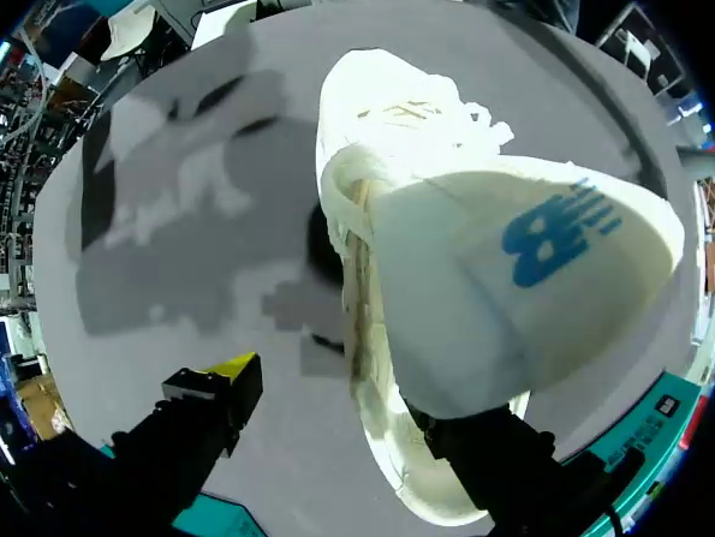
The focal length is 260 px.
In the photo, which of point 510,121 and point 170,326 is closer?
point 510,121

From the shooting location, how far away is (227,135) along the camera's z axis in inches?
7.18

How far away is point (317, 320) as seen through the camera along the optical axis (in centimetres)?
18.4

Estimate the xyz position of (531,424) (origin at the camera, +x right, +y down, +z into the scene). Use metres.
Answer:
(0.181, 0.159, 0.177)

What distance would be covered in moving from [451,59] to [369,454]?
0.38 m

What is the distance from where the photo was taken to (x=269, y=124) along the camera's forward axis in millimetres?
181

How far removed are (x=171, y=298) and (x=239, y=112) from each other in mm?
185

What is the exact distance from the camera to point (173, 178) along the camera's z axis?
186 mm

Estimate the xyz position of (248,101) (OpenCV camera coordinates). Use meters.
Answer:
(-0.098, -0.154, 0.181)

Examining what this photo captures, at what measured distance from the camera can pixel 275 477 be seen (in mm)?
192

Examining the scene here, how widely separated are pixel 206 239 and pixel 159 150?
0.425 ft

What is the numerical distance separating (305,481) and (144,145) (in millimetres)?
408

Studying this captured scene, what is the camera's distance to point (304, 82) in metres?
0.18

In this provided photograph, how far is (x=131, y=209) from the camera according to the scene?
0.624ft

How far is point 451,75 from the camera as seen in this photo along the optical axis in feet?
0.56

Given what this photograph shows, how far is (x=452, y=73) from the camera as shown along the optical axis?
17.2cm

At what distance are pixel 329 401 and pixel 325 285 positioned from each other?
0.10 meters

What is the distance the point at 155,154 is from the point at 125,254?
115mm

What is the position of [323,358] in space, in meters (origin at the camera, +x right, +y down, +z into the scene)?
(-0.025, 0.069, 0.185)
